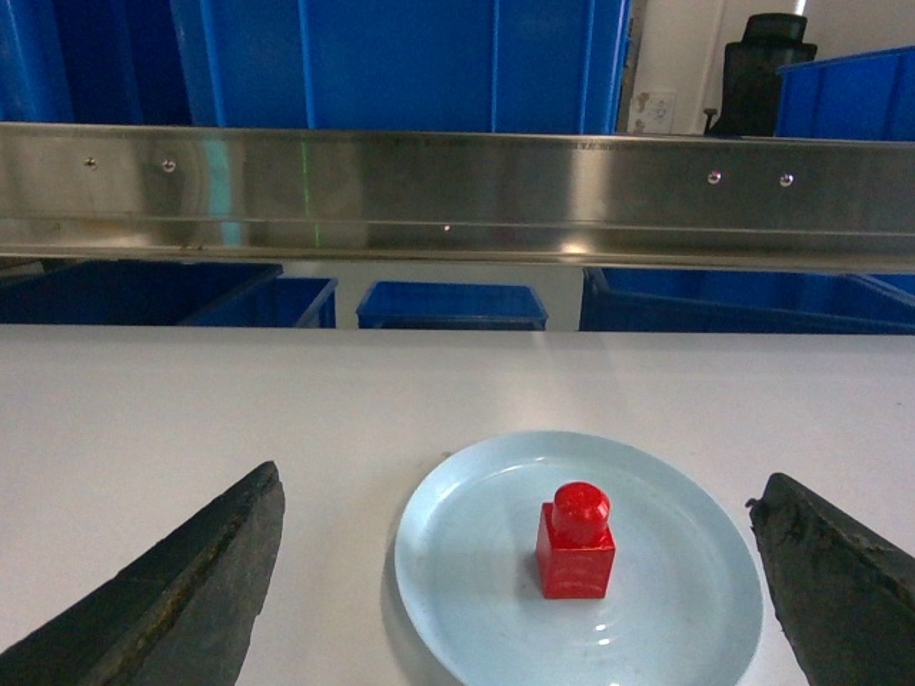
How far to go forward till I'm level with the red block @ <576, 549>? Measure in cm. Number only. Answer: 11.6
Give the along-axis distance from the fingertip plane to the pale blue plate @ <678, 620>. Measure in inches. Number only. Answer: 4.1
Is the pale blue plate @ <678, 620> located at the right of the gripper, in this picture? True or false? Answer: True
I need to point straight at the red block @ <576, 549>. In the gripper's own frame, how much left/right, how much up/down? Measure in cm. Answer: right: 4.0 / down: 14.9
